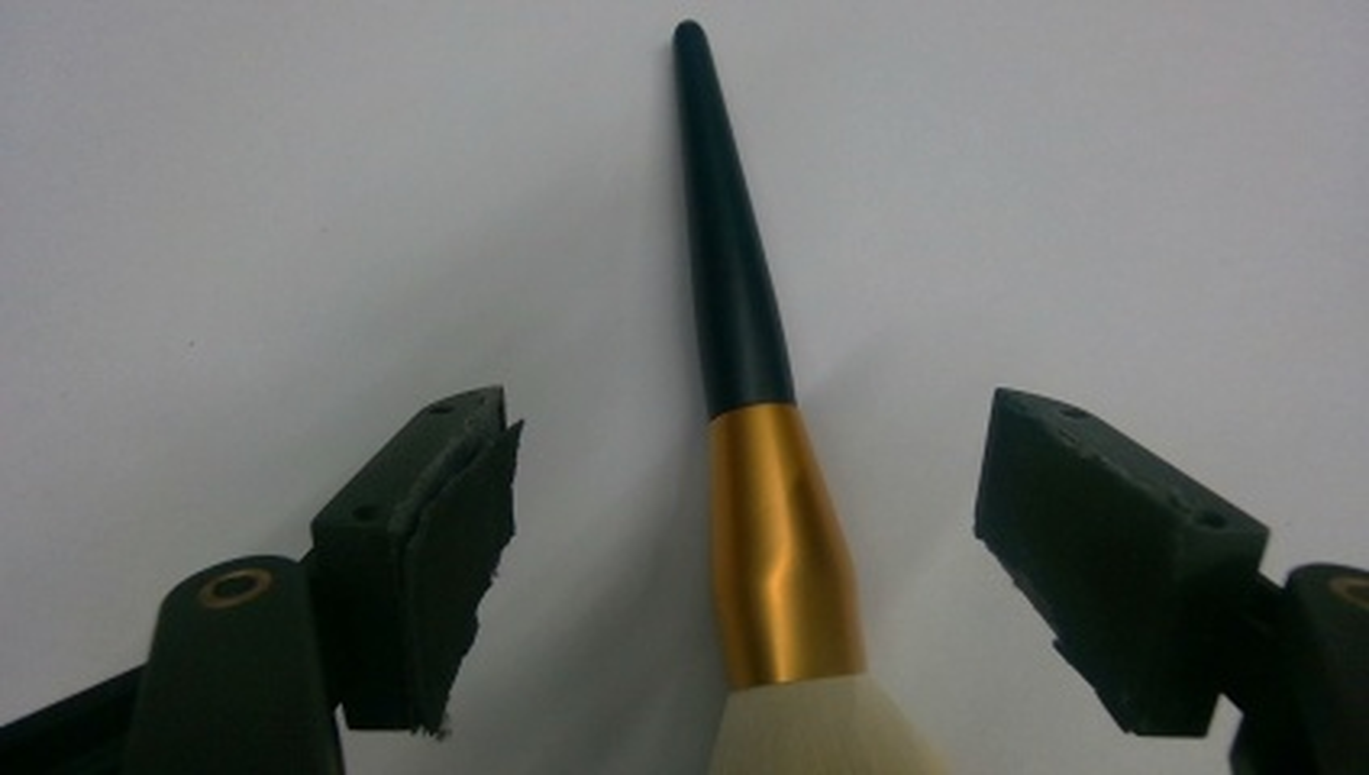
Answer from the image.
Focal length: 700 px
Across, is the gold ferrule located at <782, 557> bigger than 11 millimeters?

yes

